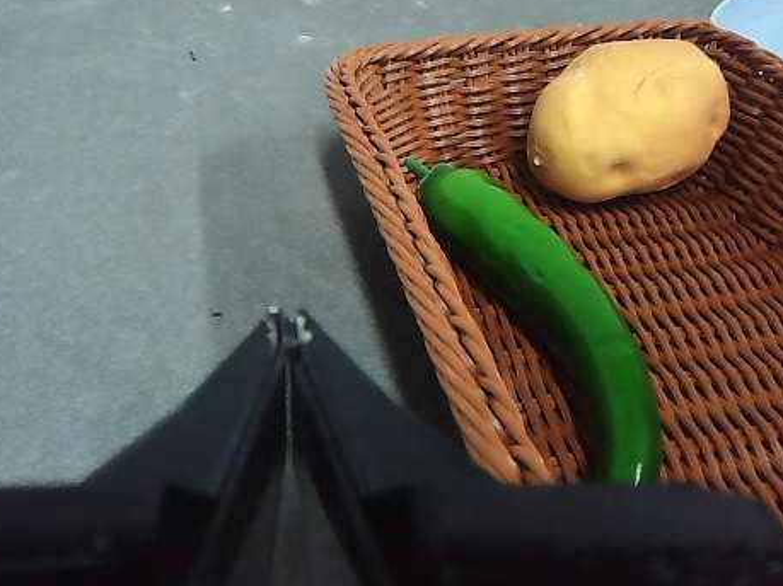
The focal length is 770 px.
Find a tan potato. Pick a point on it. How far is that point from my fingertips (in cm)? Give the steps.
Where the fingertips would meet: at (287, 336), depth ≈ 13.3 cm
Tan potato: at (633, 118), depth ≈ 29.9 cm
Ahead = object depth − fingertip depth = 29.9 − 13.3 = 16.6 cm
Right of the fingertips ≈ 13.3 cm
Down from the fingertips ≈ -5.1 cm
Total distance = √(ahead² + right² + down²) = √(16.6² + 13.3² + (-5.1)²) = 21.9 cm
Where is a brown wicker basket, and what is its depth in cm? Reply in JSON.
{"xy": [708, 263], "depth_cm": 30.1}
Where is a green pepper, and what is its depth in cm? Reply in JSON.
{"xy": [507, 247], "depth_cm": 27.2}
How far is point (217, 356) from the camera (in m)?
0.29
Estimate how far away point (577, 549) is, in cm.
5.1
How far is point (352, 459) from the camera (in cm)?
8.3
